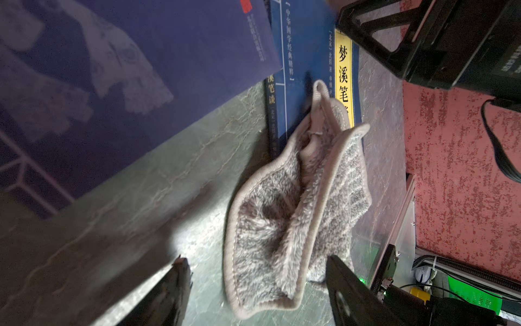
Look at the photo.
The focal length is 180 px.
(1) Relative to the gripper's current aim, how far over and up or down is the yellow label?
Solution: Correction is 3.3 inches to the right and 4.2 inches up.
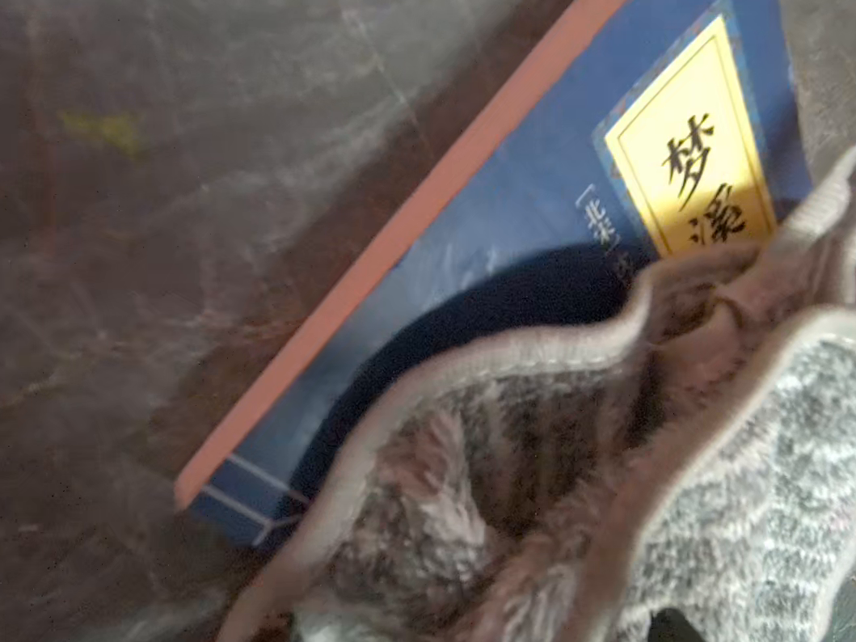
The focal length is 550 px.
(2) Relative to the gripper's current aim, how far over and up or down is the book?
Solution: Correction is 1.1 inches to the right and 2.7 inches up.
